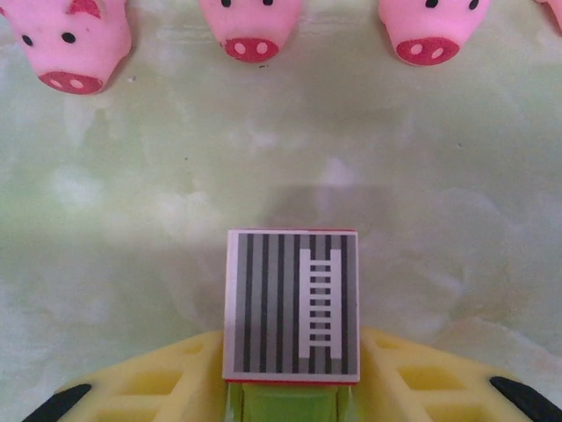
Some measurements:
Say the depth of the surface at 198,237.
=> 10 centimetres
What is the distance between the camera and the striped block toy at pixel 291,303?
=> 7 centimetres
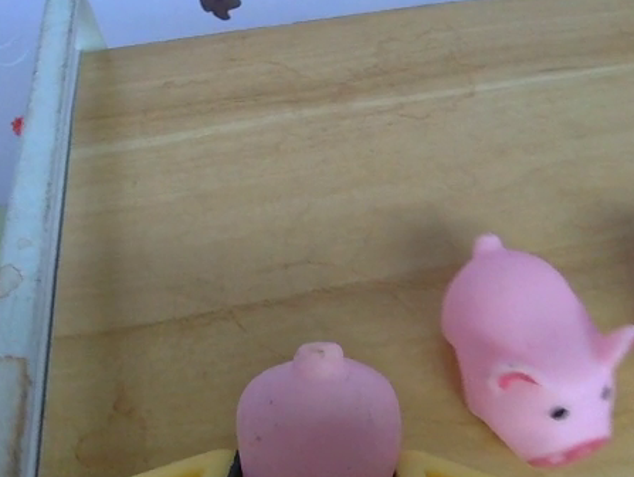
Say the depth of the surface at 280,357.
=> 14 centimetres
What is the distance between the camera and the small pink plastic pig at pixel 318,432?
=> 7 centimetres
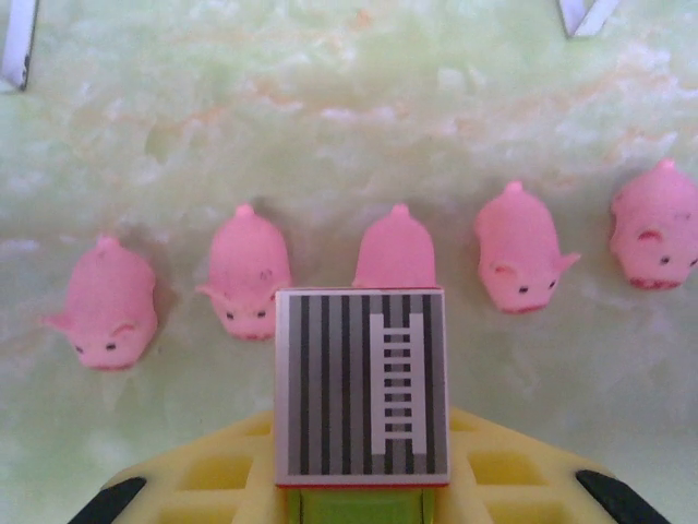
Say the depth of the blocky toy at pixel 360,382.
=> 6 centimetres
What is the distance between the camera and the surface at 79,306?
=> 15 centimetres
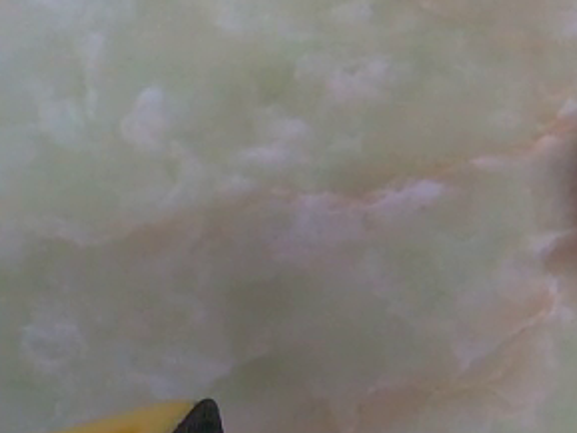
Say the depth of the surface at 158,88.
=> 19 centimetres
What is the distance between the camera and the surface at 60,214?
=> 19 centimetres
